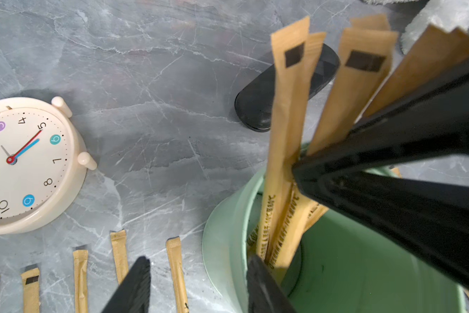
> State the lateral offset of the round clock seen at (11, 162) with respect to the gripper tips. Tell me briefly.
From here, 18.3 cm to the left.
> If the hand keeps moving straight where it points, how far until the fingertips are level with the round clock seen at (11, 162)? Tell me briefly.
The round clock seen at (11, 162) is 12.9 cm ahead.
